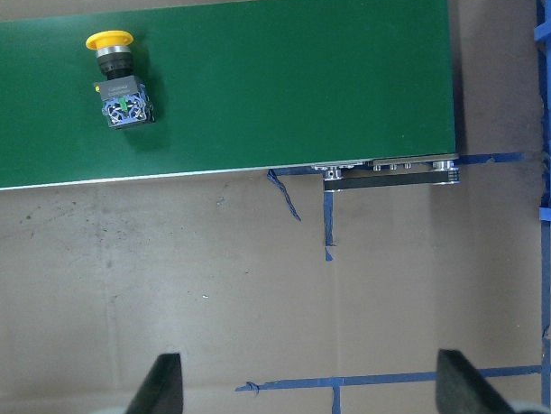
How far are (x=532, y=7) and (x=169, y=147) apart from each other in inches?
15.99

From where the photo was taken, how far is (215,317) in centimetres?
46.6

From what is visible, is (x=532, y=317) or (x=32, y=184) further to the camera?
(x=532, y=317)

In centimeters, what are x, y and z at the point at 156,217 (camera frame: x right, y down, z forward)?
(-13.0, 1.2, 45.9)

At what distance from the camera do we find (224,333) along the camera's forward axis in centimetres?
46.7

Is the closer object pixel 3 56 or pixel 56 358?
pixel 3 56

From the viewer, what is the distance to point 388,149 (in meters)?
0.38

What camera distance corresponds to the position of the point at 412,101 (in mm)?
381

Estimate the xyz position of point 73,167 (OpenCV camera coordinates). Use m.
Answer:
(-0.185, -0.036, 0.385)

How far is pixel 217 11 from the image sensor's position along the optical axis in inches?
14.85

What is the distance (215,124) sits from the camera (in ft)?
1.26

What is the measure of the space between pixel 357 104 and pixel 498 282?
0.26m

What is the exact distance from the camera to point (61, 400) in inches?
18.60

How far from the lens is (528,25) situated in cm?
44.4

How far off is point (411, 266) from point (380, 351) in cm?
10.1

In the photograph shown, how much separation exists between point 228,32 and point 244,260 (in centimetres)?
23.1

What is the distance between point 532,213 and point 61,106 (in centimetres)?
49.2

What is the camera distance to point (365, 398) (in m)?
0.47

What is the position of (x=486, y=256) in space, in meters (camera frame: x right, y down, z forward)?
(0.232, 0.055, 0.460)

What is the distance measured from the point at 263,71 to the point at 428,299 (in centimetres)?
29.9

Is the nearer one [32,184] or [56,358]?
[32,184]
